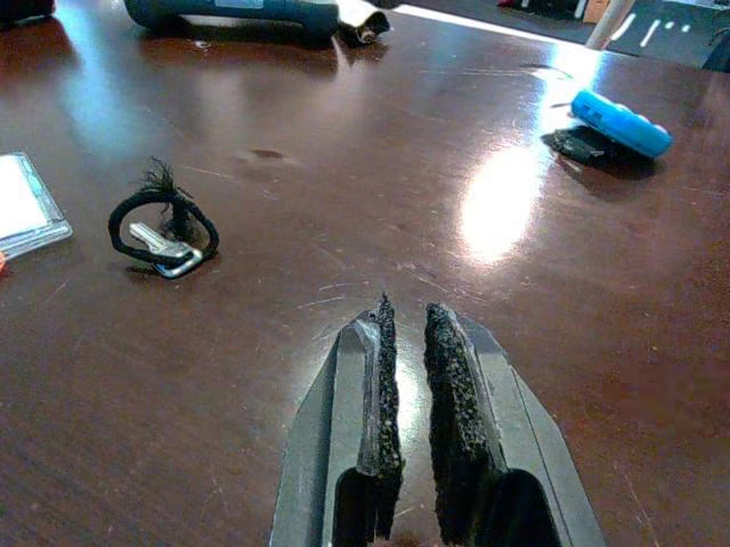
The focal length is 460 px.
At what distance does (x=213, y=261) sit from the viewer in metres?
0.21

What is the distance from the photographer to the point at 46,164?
26.6 centimetres

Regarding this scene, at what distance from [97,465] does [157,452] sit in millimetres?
17

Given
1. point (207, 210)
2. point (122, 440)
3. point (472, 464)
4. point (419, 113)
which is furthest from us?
point (419, 113)

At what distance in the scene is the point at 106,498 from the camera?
0.428 feet

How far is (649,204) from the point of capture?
28.4cm

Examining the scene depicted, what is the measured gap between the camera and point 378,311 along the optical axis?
106mm

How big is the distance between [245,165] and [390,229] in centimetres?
10.6

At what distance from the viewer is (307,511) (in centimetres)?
6.2

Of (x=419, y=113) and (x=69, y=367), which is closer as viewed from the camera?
(x=69, y=367)

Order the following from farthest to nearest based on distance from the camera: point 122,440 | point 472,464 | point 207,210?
point 207,210
point 122,440
point 472,464

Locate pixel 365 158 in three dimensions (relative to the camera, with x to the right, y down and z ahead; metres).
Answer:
(0.001, -0.072, 0.303)

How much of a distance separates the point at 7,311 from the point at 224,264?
0.08 m

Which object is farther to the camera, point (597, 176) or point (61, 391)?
point (597, 176)

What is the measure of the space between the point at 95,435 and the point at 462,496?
124 millimetres

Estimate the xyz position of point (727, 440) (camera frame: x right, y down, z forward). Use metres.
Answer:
(0.128, 0.061, 0.162)

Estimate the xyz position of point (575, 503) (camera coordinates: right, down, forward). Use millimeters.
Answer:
(29, 33, 63)

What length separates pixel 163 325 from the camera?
7.15 inches

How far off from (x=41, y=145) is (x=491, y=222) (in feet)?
0.91

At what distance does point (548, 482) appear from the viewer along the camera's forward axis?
0.214 feet

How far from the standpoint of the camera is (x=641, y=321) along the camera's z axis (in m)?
0.21

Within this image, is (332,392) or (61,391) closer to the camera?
(332,392)

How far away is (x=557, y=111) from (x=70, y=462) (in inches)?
16.00
